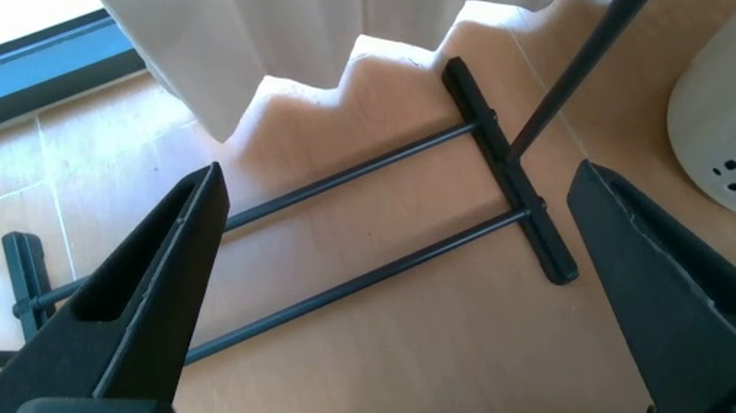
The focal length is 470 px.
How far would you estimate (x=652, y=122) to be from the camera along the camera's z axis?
800mm

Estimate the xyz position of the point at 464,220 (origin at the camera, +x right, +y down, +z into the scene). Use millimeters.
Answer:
(154, 23, 755)

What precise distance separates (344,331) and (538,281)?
12.07 inches

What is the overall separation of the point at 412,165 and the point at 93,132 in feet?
1.800

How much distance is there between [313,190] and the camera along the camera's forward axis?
0.759 metres

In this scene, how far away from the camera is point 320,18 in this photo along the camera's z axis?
2.014 ft

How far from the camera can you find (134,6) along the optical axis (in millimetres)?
465

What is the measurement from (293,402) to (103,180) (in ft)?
1.561

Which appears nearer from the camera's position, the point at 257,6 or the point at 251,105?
the point at 257,6

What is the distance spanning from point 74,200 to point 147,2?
435 mm

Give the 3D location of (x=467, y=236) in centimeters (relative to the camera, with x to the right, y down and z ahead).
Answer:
(15.4, 4.7, 73.4)

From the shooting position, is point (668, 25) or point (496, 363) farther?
point (668, 25)

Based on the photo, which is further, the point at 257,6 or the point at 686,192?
the point at 686,192

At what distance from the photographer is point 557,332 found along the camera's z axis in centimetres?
70.3

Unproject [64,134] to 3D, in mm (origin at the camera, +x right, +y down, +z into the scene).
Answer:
(-522, -125, 800)

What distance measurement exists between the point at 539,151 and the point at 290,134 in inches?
16.58

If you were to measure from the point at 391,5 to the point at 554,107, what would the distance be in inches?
12.37

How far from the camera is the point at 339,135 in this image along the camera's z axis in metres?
0.801

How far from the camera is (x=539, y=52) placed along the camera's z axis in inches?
33.16

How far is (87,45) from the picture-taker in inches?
30.03

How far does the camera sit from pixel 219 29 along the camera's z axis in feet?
2.015
